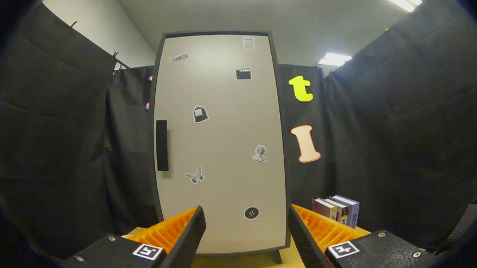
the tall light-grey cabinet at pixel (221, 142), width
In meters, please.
0.319 meters
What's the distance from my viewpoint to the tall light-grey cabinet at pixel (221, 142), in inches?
16.7 inches
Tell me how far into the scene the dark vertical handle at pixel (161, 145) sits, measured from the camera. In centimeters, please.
38.9 centimeters
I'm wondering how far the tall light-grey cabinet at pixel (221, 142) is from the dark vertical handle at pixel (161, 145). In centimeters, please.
14.7 centimeters
